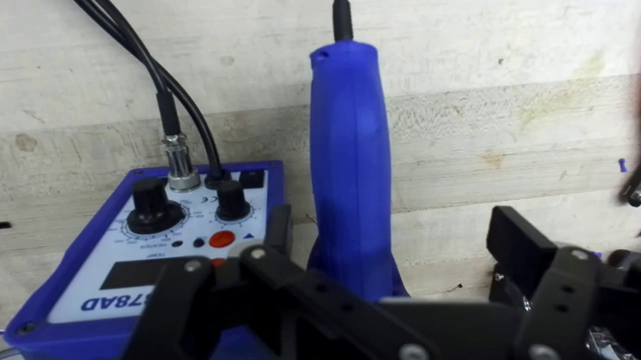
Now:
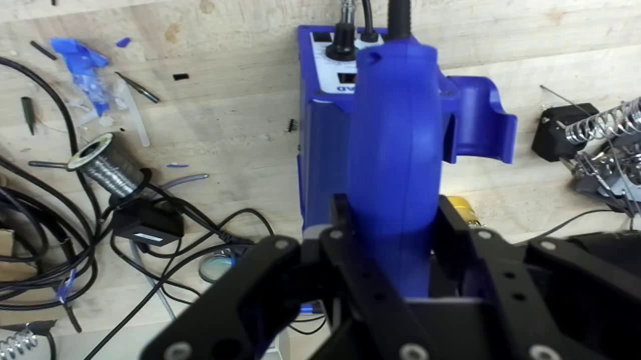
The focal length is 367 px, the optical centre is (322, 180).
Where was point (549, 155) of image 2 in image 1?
hidden
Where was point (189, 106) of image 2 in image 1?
[16, 261]
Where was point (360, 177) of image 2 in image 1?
moved
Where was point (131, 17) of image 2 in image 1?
out of view
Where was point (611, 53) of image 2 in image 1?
[570, 199]
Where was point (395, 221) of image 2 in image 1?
moved
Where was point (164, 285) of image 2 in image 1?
out of view
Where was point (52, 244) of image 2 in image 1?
out of view
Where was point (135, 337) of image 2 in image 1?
out of view
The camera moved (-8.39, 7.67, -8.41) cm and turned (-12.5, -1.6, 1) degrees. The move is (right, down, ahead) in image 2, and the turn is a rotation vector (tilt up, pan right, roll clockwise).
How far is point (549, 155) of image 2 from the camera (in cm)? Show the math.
Match in image 1: hidden, so can't triangulate
Depth by eye ≈ 41.6 cm
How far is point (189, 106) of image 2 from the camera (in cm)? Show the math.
Match in image 1: (16, 261)
Lens distortion: small
Without the rotation = (16, 261) rotated by (12.5, 1.6, -1) degrees = (41, 184)
Shift in x = 41 − 189 = -148 px
Pixels from centre = 41 − 322 = -281 px
Depth = (focal length × move right − pixels from centre × move ahead) ÷ shift = (367 × (-8.39) − (-281) × (-8.41)) ÷ (-148) = (-3079.13 − 2363.21) ÷ (-148) = -5442.34 ÷ (-148) = 36.8 cm
